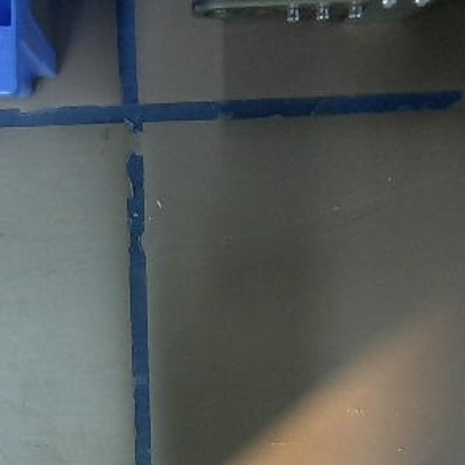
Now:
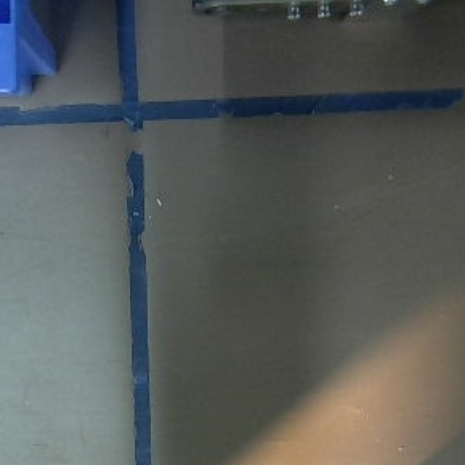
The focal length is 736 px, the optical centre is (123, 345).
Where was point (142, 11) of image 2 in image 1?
[141, 14]
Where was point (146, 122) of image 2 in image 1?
[146, 124]
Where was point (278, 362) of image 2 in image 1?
[278, 363]
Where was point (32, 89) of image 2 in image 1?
[32, 91]
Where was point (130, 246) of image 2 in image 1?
[130, 248]
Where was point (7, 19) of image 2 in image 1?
[7, 22]
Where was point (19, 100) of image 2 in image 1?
[20, 102]
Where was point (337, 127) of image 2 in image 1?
[336, 129]
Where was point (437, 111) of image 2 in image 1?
[436, 113]
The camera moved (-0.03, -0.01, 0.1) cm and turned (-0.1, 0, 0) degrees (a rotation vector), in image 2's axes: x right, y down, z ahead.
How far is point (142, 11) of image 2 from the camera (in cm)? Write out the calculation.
Same point in image 1: (141, 14)
Lens distortion: small
With the camera's turn undone = (141, 14) rotated by (0.1, 0, 0) degrees = (141, 12)
Shift in x = 141 − 142 = -1 px, too small to triangulate
Estimated depth ≈ 40.2 cm
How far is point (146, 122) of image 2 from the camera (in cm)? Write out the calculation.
Same point in image 1: (146, 124)
Lens distortion: small
With the camera's turn undone = (146, 124) rotated by (0.1, 0, 0) degrees = (146, 123)
Shift in y = 123 − 122 = 1 px, too small to triangulate
Estimated depth ≈ 41.6 cm
